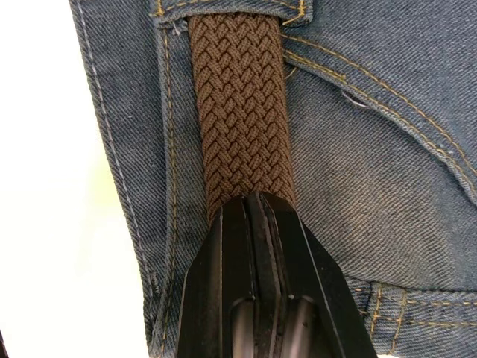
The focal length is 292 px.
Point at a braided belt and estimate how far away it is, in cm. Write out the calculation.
Position in the image: (243, 113)
Edges: (198, 118), (285, 109)
Size in the image = sqrt((285 - 198)**2 + (118 - 109)**2) = 87 px
Actual size ~ 2.7 cm
Depth = focal length * actual size / size in the image = 292 * 2.7 / 87 = 9.1 cm
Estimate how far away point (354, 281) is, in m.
0.098
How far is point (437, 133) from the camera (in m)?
0.096
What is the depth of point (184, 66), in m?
0.086
